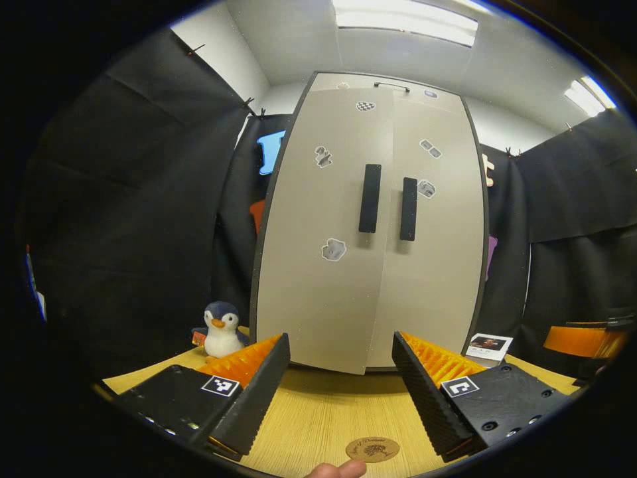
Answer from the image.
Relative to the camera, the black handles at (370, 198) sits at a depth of 14.7 inches.
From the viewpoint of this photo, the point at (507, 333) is 33.3 inches away.
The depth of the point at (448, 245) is 15.6 inches.
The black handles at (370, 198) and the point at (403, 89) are 19.2 inches apart.
